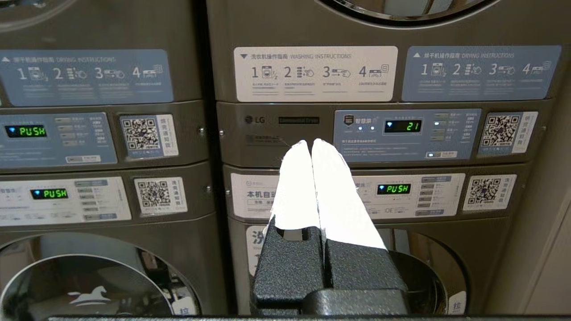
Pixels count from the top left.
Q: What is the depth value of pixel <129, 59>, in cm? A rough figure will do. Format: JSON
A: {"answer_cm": 50}
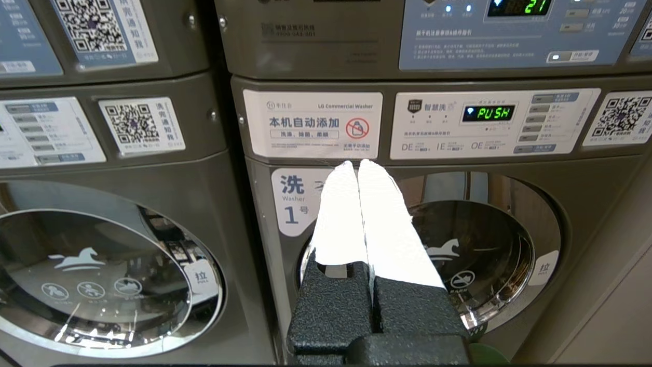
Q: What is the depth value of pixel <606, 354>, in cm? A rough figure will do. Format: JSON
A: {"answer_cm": 89}
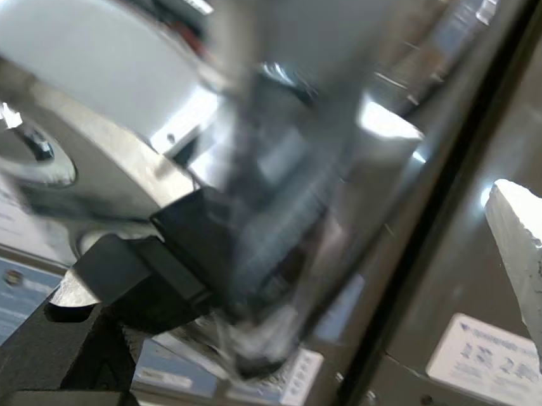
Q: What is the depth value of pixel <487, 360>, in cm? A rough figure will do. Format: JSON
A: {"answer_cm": 50}
